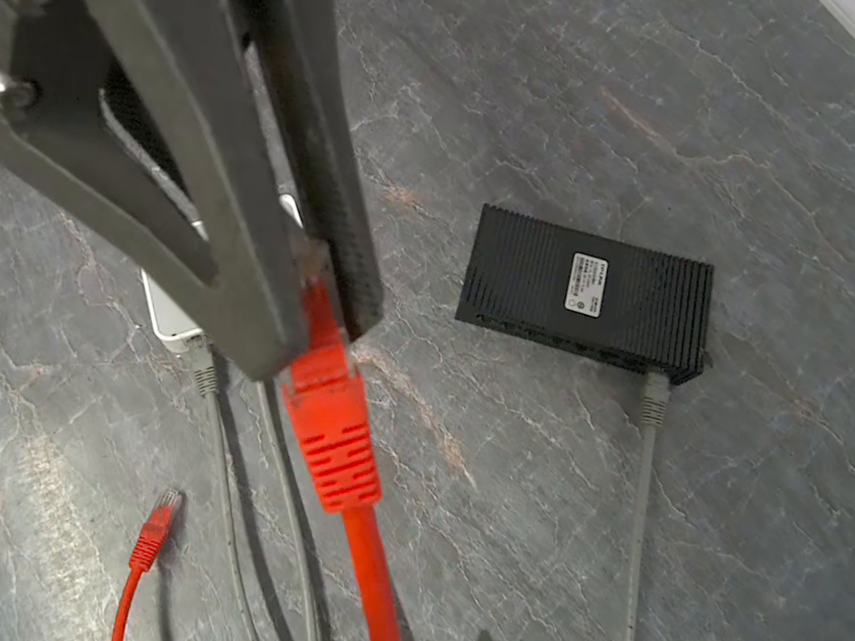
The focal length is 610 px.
the black ribbed plastic switch grip opening: 7 centimeters
length of the black ribbed plastic switch: 14 centimeters
the black ribbed plastic switch depth from viewpoint: 36 centimeters
